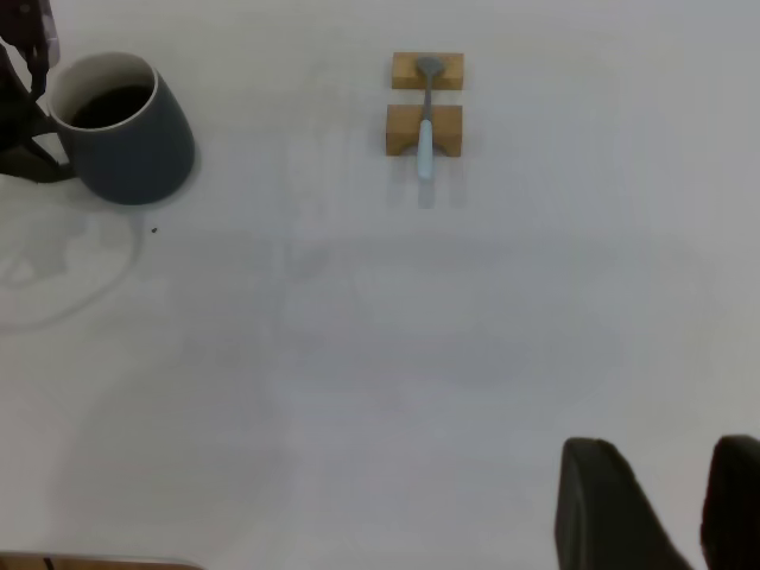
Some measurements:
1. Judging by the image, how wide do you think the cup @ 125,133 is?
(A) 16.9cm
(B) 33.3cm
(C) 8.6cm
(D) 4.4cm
(C) 8.6cm
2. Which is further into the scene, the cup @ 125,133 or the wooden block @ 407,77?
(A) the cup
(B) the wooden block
(B) the wooden block
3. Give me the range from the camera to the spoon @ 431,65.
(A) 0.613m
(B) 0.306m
(A) 0.613m
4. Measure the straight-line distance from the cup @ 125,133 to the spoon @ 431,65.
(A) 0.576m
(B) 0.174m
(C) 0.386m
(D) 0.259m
(D) 0.259m
